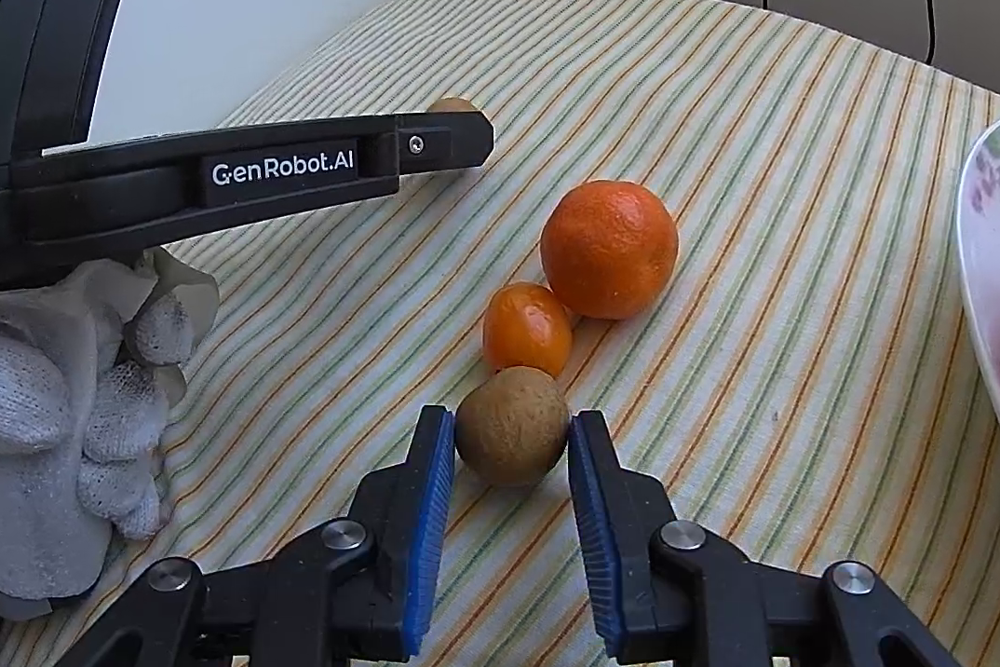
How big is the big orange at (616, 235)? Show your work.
Physical size ≈ 3.6 cm
Edge pixels: (573, 308), (645, 188)
Size in the image = √((645 − 573)² + (308 − 188)²) = 140 px
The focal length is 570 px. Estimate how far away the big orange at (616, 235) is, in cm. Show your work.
Distance from the camera = focal length × physical size ÷ size in the image = 570 × 3.6 ÷ 140 = 14.7 cm
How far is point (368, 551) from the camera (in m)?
0.075
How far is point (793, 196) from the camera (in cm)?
16.4
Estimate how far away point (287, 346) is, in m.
0.177
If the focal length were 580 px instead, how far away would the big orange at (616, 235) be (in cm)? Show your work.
Distance from the camera = focal length × physical size ÷ size in the image = 580 × 3.6 ÷ 140 = 14.9 cm
